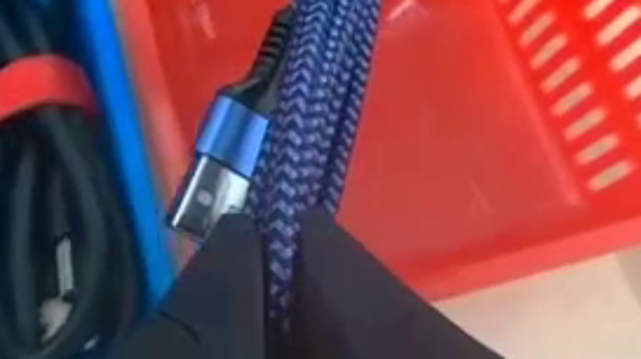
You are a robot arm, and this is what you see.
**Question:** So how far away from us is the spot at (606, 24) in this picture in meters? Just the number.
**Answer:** 0.188

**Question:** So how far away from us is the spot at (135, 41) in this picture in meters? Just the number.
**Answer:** 0.153

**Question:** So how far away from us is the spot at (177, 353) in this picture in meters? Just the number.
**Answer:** 0.066

